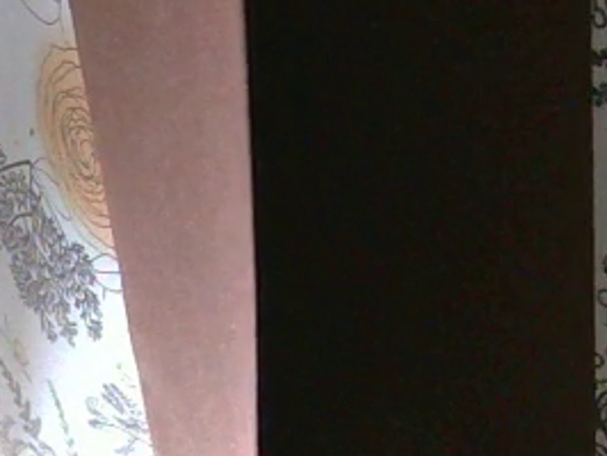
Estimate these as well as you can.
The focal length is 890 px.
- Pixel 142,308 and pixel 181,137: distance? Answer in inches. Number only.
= 1.8
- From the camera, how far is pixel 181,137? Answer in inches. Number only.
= 4.8
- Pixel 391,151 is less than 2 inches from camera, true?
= No.
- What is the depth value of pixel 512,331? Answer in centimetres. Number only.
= 9.4
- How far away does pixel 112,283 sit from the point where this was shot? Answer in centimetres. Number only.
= 17.2
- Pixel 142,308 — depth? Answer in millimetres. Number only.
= 156
